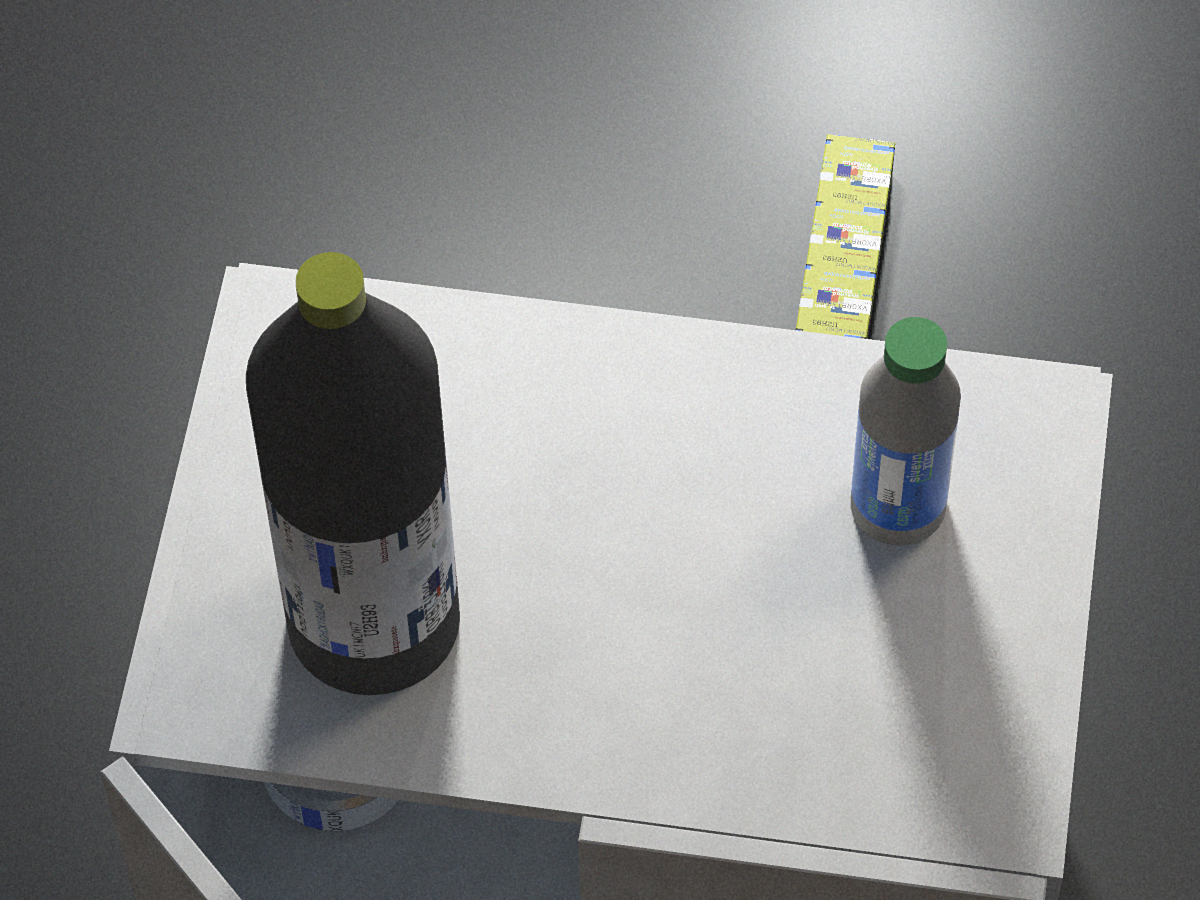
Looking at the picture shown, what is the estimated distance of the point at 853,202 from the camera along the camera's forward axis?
259.4 cm

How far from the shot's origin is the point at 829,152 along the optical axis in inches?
102.96

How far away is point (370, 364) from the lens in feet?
5.57

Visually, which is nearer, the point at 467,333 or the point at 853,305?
the point at 467,333

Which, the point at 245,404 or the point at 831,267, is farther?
the point at 831,267

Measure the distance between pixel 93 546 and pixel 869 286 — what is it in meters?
0.54

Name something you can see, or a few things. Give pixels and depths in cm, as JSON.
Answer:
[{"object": "box", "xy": [846, 237], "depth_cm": 257.9}]

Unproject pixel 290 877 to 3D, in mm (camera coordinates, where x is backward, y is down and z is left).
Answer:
(-2118, 237, 172)

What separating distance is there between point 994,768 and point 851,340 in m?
0.26

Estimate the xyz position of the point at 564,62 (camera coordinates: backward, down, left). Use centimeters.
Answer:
(-270.5, -27.4, 2.5)

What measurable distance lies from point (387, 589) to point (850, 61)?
980 millimetres

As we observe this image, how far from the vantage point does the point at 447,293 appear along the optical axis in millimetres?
2040

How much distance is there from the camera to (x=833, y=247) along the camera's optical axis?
2575mm

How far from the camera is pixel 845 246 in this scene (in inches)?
101.39

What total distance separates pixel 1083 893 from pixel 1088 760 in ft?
0.30

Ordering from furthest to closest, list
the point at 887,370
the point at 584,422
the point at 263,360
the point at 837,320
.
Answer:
the point at 837,320, the point at 584,422, the point at 887,370, the point at 263,360

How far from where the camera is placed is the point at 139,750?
1.90m

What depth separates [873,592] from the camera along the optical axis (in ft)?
6.38
